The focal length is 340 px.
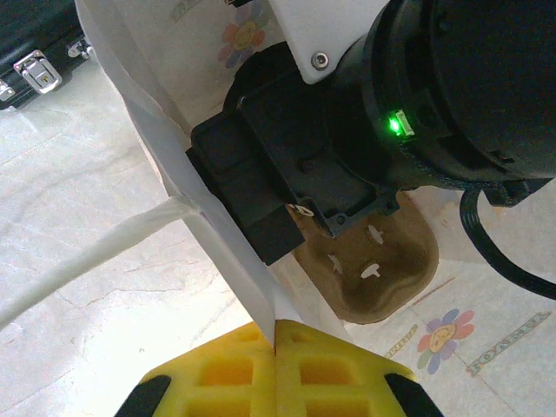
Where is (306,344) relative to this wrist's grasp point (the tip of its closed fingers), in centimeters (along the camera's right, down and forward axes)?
(0.7, -0.5, -1.7)

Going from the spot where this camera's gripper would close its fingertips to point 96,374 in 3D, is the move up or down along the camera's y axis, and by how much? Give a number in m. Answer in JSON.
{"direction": "down", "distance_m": 0.109}

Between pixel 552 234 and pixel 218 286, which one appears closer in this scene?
pixel 218 286

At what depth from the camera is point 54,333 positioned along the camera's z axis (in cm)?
29.8

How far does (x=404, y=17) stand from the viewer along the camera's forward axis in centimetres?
8.1

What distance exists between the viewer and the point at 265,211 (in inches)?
5.45

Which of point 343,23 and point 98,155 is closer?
point 343,23

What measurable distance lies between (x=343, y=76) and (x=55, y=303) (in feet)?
1.04

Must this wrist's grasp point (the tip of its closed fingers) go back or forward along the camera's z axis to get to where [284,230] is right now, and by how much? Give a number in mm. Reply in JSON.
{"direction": "forward", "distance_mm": 53}

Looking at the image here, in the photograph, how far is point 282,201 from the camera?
13.7 cm

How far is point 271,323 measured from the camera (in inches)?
3.27

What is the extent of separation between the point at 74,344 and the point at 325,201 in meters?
0.29

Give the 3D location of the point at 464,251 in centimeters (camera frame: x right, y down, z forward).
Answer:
(19.5, 4.3, 34.5)

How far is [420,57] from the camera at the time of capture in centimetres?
7.8

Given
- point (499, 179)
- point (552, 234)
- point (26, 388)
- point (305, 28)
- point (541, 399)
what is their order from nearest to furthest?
1. point (499, 179)
2. point (305, 28)
3. point (26, 388)
4. point (541, 399)
5. point (552, 234)

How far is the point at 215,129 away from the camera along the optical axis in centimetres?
13.3

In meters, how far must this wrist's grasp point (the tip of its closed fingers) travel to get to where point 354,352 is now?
0.03

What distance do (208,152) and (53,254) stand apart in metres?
0.26

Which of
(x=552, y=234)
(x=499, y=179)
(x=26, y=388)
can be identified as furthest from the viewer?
(x=552, y=234)

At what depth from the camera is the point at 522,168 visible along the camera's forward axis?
0.252ft

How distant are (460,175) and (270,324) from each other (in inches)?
2.53

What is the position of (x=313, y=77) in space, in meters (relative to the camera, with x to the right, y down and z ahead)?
(0.014, -0.046, 0.118)

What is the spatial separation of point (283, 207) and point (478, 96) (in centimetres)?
8.6

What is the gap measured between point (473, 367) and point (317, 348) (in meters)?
0.34

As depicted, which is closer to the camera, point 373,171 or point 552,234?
point 373,171

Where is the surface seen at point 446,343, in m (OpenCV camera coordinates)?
(0.169, 0.131, 0.330)

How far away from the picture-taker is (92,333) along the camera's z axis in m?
0.30
